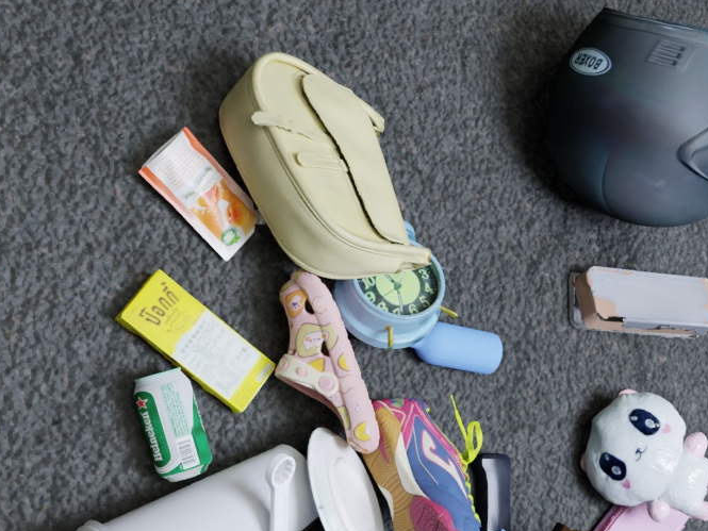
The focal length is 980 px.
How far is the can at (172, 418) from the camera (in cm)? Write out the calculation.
Edges: (158, 372), (188, 479)
True span parallel to the image plane ≈ 10.4 cm
Apparent span = √((188 − 158)² + (479 − 372)²) = 111 px
Distance from the camera = focal length × true span / apparent span = 980 × 10.4 / 111 = 91.8 cm
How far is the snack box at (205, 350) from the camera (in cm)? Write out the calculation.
Edges: (135, 294), (259, 390)
True span parallel to the image plane ≈ 15.2 cm
Apparent span = √((259 − 135)² + (390 − 294)²) = 157 px
Distance from the camera = focal length × true span / apparent span = 980 × 15.2 / 157 = 94.9 cm
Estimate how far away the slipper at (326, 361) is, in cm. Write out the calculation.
Edges: (300, 270), (364, 454)
True span parallel to the image plane ≈ 19.5 cm
Apparent span = √((364 − 300)² + (454 − 270)²) = 195 px
Distance from the camera = focal length × true span / apparent span = 980 × 19.5 / 195 = 98.0 cm
